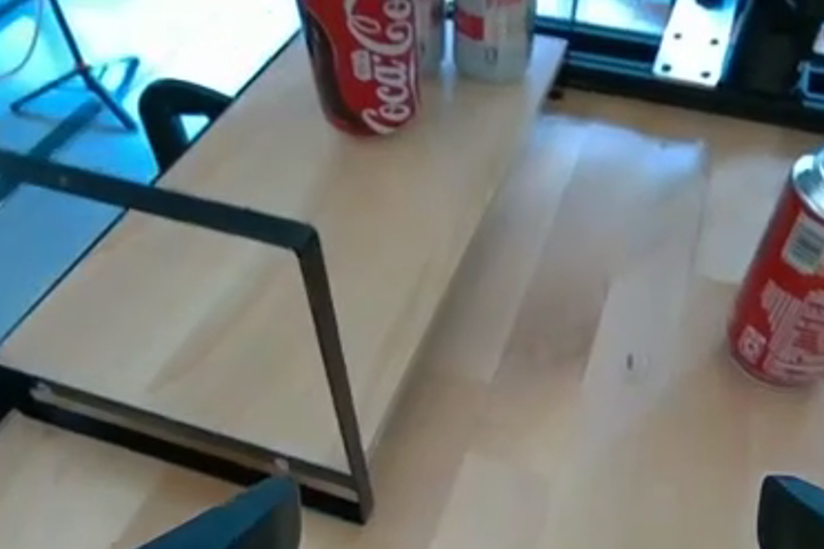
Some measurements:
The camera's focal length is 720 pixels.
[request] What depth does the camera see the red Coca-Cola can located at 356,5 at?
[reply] The red Coca-Cola can located at 356,5 appears at a camera distance of 39.5 cm.
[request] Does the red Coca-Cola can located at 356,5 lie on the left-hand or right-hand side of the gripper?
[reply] The red Coca-Cola can located at 356,5 lies to the gripper's left.
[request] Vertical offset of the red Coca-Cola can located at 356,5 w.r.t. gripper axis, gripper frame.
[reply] The TCP, moving up or down in the tool frame to center on the red Coca-Cola can located at 356,5, needs to go 11.6 cm up.
